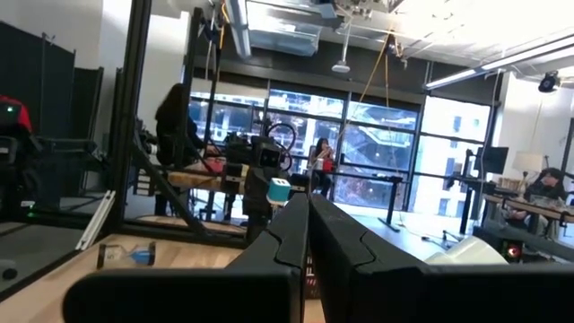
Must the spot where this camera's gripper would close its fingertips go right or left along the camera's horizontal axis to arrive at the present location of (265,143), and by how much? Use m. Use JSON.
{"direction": "left", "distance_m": 0.056}

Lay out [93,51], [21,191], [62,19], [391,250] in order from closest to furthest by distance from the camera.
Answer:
[391,250], [21,191], [62,19], [93,51]

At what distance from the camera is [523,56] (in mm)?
3158

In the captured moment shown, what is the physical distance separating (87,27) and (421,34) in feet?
13.680

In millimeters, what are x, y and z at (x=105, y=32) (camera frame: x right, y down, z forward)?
(-2077, -1456, 3349)

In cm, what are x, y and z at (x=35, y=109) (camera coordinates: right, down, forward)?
(-230.6, -45.1, 267.5)

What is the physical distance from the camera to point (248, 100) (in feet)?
14.519

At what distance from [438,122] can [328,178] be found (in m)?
2.003

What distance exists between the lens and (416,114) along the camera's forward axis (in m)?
4.581

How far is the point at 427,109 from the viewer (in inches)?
181.20

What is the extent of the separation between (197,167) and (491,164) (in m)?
3.482

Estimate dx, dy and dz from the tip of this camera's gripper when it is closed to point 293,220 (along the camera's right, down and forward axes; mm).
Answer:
(-8, -1, -27)

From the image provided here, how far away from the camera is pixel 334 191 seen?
454.1cm

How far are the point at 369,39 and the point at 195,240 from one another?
429.7 cm

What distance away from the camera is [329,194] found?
454.1 cm

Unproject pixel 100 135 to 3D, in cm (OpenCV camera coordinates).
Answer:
(-217.3, -28.1, 342.8)

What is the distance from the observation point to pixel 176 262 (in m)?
0.624

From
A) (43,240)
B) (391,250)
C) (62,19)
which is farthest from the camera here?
(62,19)

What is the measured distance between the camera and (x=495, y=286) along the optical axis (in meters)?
0.036

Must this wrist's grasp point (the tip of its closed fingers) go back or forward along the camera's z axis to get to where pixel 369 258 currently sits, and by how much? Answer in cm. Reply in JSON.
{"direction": "back", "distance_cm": 4.9}

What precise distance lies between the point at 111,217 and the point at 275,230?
78.0 centimetres

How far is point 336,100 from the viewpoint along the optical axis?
452.6cm

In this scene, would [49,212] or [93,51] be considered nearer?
[49,212]

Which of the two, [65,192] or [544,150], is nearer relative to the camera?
[65,192]

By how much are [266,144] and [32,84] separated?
10.124ft

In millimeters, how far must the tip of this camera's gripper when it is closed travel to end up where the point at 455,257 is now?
438
